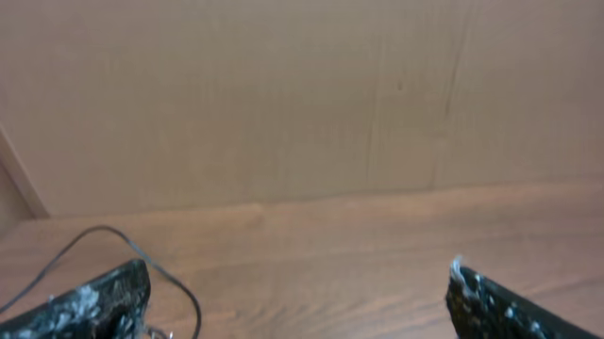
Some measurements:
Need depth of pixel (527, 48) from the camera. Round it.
21 inches

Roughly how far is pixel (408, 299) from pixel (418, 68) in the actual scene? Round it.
15 inches

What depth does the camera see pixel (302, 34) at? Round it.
20 inches

